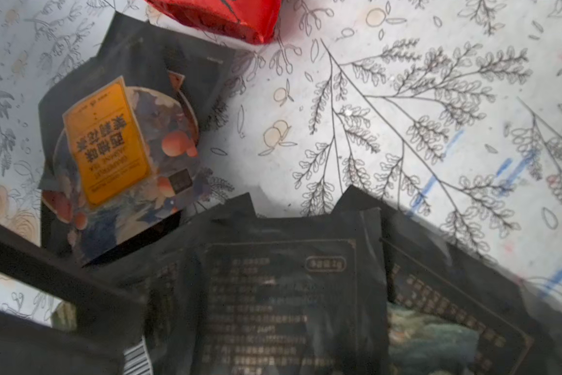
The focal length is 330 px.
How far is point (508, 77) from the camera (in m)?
0.12
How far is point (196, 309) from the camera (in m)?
0.12
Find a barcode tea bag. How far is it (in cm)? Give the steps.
Location: (279, 293)
Endpoints: (167, 357), (387, 351)
Span in pixels = sqrt((387 - 167)^2 + (357 - 351)^2) = 220 px
Physical span ≈ 8.0 cm
Depth = focal length * physical span / span in pixels = 330 * 8.0 / 220 = 12.0 cm
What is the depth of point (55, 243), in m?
0.17
